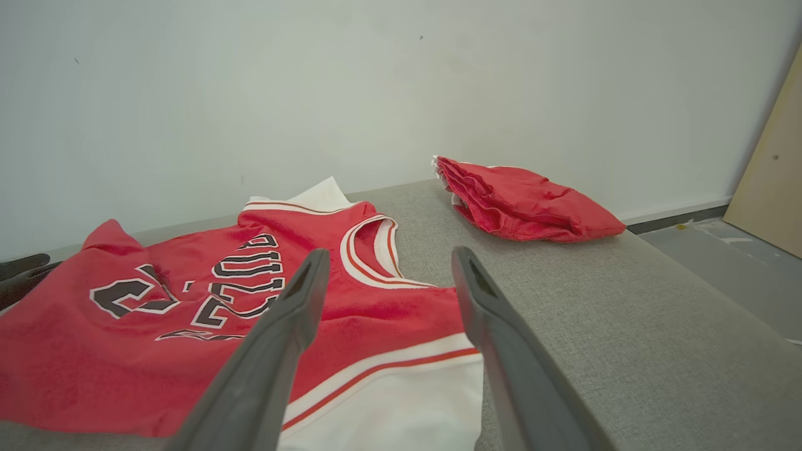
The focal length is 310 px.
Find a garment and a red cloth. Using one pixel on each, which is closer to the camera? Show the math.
Garment: at (121, 334), depth ≈ 19.7 cm
Red cloth: at (524, 208), depth ≈ 28.8 cm
Comparison: 19.7 < 28.8
Closer: garment
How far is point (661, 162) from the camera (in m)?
0.744
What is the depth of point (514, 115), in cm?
62.5
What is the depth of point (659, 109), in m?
0.672
